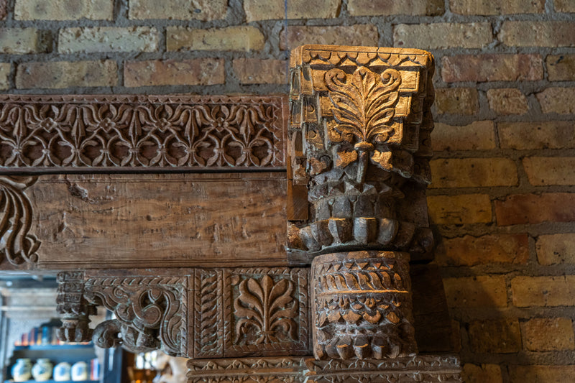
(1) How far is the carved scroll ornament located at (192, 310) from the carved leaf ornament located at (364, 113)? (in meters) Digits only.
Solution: 0.5
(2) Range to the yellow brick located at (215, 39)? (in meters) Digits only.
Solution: 1.7
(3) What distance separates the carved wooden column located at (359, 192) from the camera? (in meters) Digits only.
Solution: 1.3
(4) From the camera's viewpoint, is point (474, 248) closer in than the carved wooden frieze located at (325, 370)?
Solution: nope
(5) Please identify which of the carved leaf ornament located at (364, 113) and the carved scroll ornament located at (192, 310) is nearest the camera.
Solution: carved leaf ornament
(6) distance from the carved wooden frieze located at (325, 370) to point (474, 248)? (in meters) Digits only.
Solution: 0.5
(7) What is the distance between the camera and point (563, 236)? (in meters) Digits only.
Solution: 1.6
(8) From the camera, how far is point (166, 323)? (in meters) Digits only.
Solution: 1.4
